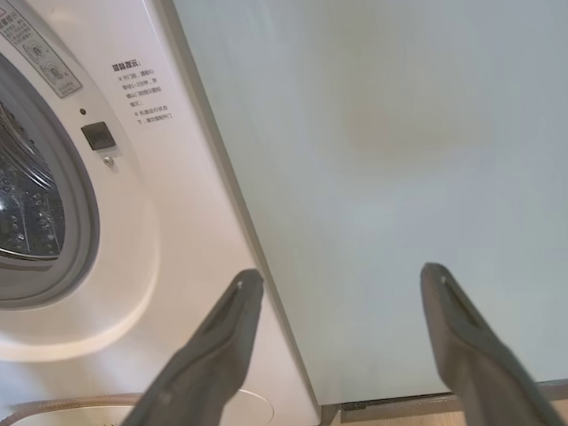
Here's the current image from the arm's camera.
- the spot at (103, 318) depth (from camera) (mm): 478
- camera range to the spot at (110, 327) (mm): 479
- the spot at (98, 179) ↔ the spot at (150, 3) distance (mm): 168
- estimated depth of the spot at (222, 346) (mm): 81
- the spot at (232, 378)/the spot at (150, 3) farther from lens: spot at (150, 3)
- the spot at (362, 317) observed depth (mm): 411
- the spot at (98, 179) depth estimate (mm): 376
